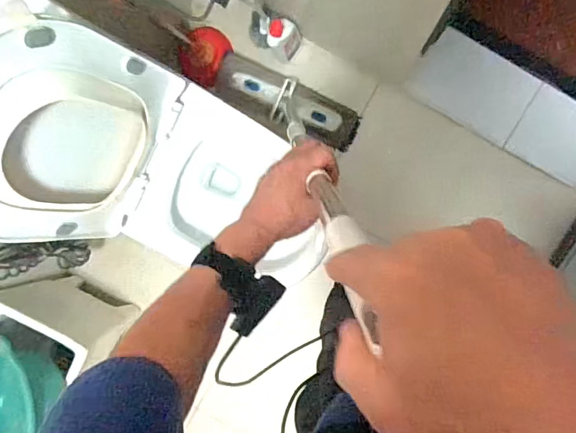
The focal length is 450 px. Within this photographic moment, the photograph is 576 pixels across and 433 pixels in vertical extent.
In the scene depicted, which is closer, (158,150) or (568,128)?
(158,150)

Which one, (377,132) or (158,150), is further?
(377,132)

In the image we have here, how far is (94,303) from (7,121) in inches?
41.28

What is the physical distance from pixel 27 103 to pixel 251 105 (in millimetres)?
758

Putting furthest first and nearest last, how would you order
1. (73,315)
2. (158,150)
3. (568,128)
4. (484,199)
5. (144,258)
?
(144,258) > (73,315) > (484,199) > (568,128) > (158,150)

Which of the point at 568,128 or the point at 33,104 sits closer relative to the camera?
the point at 33,104

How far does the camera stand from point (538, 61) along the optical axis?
4.076 feet

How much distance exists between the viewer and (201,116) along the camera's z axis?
41.77 inches

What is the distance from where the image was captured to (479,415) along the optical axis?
167mm

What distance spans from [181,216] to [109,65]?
462mm

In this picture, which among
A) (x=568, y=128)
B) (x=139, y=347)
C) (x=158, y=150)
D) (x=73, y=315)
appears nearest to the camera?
(x=139, y=347)

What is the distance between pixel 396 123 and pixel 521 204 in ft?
1.449

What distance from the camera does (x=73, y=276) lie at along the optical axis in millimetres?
1517

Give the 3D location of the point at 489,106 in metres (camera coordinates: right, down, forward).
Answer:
(0.578, -0.312, 1.268)

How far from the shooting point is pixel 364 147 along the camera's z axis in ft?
4.500

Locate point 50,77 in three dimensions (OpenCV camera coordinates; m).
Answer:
(-0.350, -0.203, 0.702)

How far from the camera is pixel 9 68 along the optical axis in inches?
25.69

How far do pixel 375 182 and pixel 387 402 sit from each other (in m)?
1.255

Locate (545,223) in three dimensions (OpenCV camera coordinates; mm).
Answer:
(755, 21, 1271)

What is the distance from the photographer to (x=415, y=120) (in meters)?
1.343

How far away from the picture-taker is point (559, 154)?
4.011ft

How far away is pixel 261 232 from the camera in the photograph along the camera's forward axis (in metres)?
0.469

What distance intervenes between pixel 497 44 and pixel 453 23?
0.147 metres
